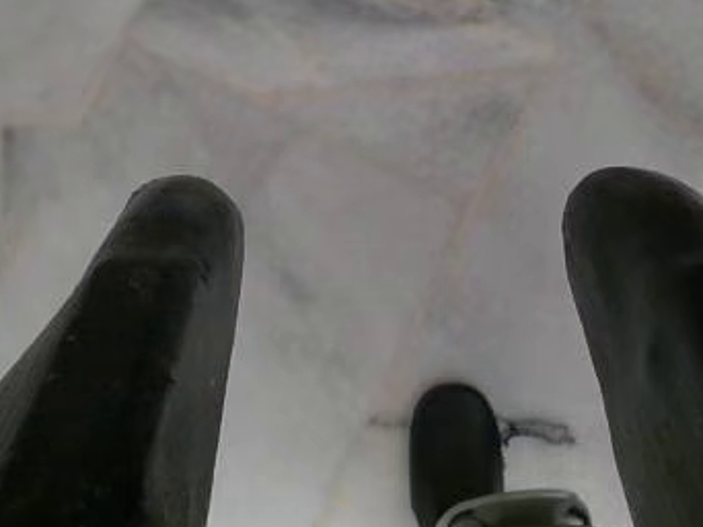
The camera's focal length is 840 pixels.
From where the picture was taken, point (572, 33) is about 25 inches away.
The estimated depth of point (138, 202) from the camera is 4 inches.
Looking through the camera, point (473, 141) is about 25 inches away.
Relative to the camera, point (297, 229) sits at a depth of 25 inches.
From where the picture was taken, point (315, 297) is about 25 inches away.
The camera sees point (329, 188) at a depth of 25 inches.
The distance from point (297, 229) to point (138, 202) is 21 inches.
